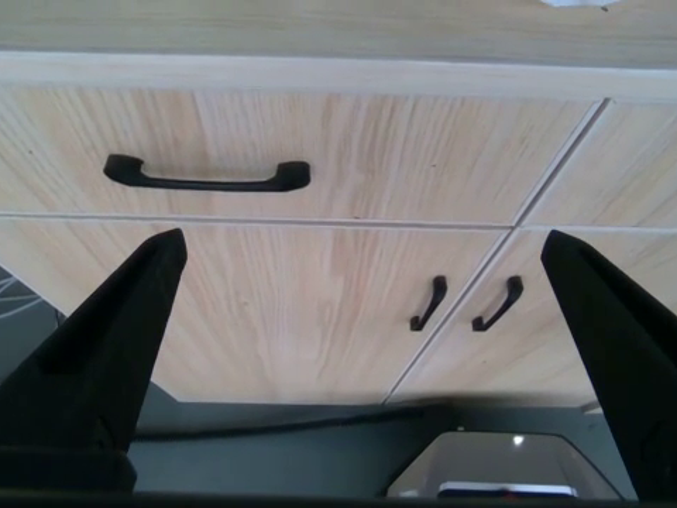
Any idea how far the drawers at pixel (349, 141) is from point (169, 436)? Tell me briefly. Not visible? Then just say "n/a".
Going straight from the drawers at pixel (349, 141) to point (169, 436) covers 0.857 metres.
Please determine how far apart point (444, 199) and point (6, 232) are. Tell me briefly.
Measured in 3D, the distance from point (444, 199) to point (6, 232) is 0.339 metres.
